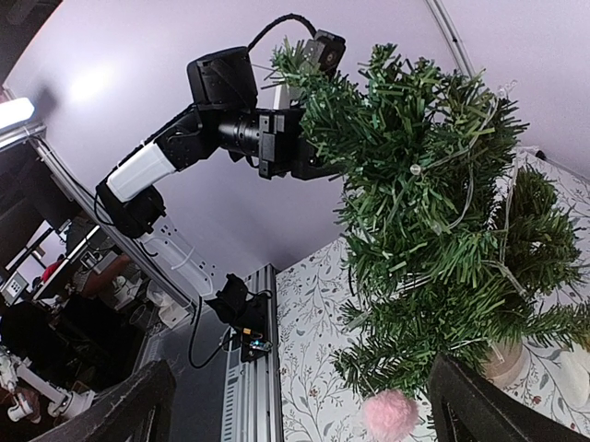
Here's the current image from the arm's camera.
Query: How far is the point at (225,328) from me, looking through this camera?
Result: It's roughly 77.4 centimeters from the lens.
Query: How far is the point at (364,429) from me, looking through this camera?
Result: It's roughly 37.7 centimeters from the lens.
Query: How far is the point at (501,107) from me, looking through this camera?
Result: It's roughly 16.7 centimeters from the lens.
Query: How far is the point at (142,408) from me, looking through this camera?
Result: It's roughly 7.6 centimeters from the lens.
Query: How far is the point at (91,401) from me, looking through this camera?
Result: It's roughly 80.5 centimeters from the lens.
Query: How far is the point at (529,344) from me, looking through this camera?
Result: It's roughly 32.1 centimeters from the lens.
